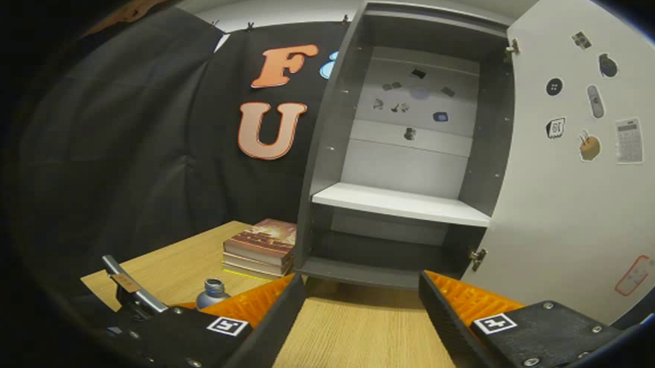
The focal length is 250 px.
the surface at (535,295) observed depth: 20cm.
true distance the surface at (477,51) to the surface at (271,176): 99cm.
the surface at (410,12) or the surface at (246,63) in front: The surface at (410,12).
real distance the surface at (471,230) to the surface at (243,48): 135cm.
